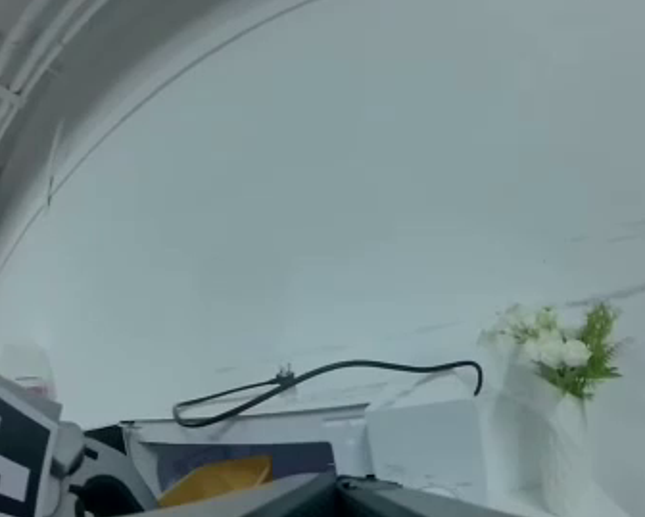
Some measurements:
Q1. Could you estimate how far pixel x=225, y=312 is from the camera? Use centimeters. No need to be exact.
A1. Looks like 71 centimeters.

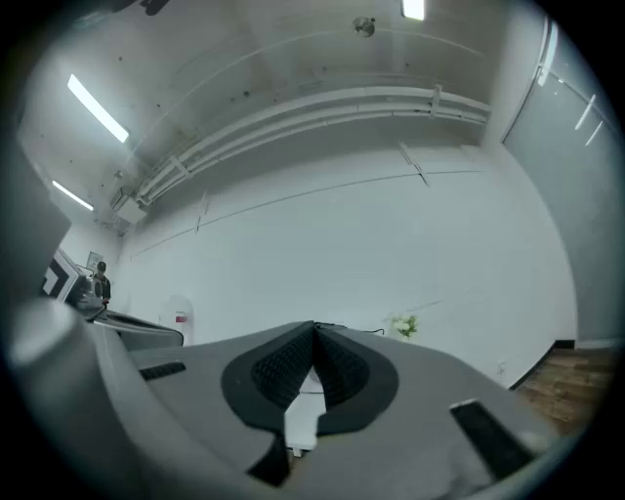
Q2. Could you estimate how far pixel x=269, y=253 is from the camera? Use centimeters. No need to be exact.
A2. Looks like 134 centimeters.

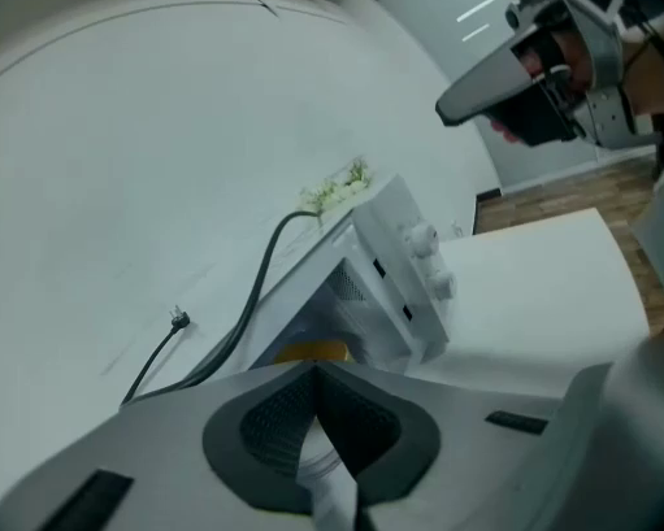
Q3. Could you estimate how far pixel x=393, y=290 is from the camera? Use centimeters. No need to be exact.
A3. Looks like 24 centimeters.

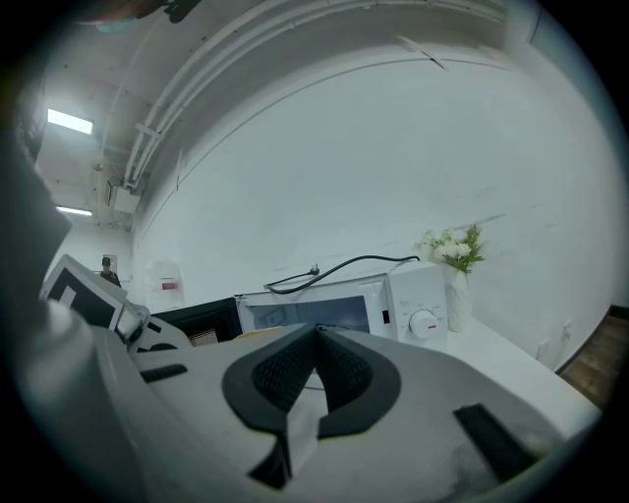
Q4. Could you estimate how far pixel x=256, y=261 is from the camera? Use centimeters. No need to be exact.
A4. Looks like 76 centimeters.

